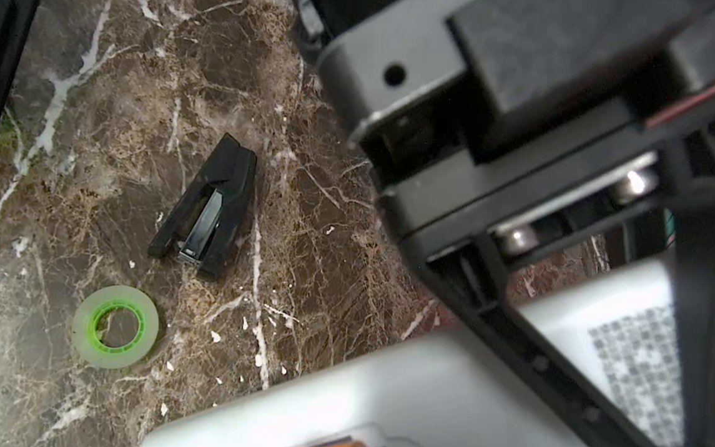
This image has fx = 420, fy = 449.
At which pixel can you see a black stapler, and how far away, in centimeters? (206, 208), 30.7 cm
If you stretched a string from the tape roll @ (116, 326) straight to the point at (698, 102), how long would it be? about 31.3 cm
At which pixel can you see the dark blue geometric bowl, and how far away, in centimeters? I can't see the dark blue geometric bowl here.
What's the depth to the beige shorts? No beige shorts in view, so I can't say.
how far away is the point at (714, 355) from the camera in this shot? about 8.2 cm
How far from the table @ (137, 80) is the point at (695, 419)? about 38.2 cm
